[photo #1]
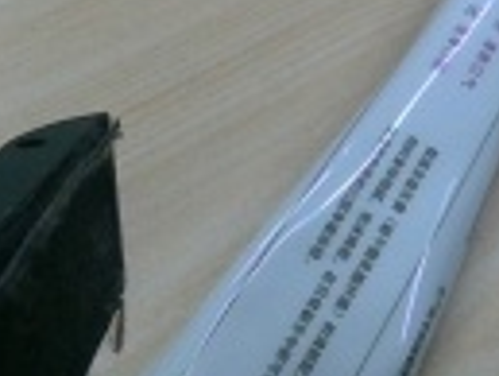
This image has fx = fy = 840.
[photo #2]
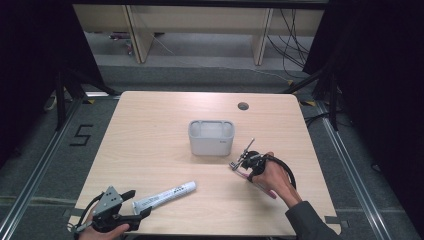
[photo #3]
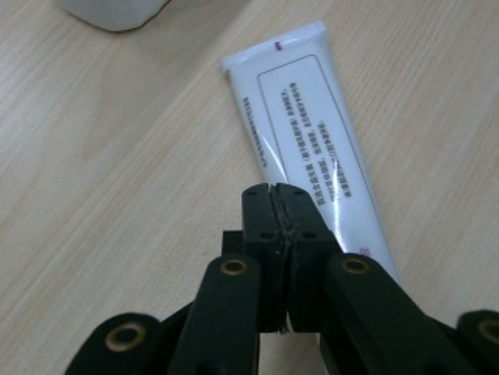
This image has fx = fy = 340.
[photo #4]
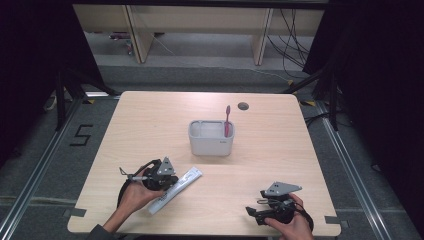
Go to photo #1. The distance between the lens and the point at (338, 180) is 15.6 centimeters.
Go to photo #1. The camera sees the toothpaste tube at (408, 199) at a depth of 15.4 centimeters.
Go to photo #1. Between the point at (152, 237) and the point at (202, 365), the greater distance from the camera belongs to the point at (152, 237).
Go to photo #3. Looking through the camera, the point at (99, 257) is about 13.0 centimeters away.
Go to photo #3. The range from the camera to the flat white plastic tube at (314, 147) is 13.1 centimeters.
